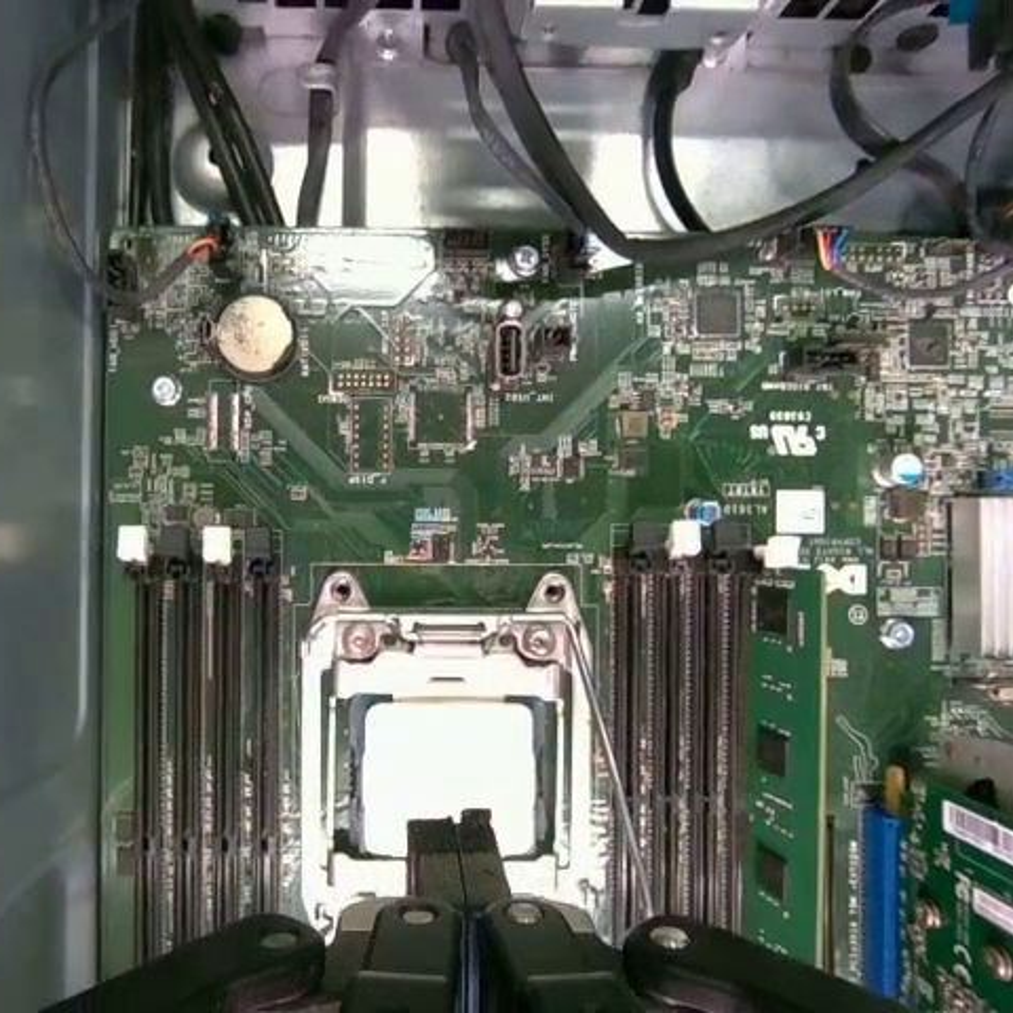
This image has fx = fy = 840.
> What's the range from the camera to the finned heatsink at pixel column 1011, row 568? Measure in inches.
Depth: 8.4 inches.
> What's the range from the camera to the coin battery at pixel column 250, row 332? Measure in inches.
Depth: 8.5 inches.
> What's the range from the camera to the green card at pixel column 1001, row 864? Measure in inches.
Depth: 6.9 inches.
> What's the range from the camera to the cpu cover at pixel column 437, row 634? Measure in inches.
Depth: 8.4 inches.
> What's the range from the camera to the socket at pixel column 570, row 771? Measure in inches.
Depth: 8.6 inches.
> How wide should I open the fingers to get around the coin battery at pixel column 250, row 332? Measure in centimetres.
I'd say 2.0 centimetres.
